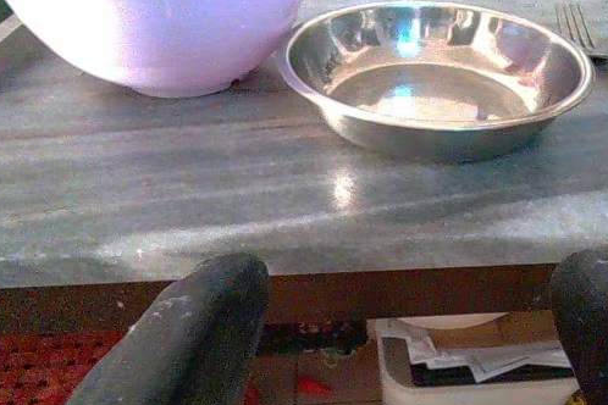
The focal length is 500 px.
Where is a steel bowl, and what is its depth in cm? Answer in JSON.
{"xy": [418, 81], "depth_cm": 26.1}
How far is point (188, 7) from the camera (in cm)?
19.1
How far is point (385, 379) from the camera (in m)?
0.723
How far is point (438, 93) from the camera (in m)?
0.257
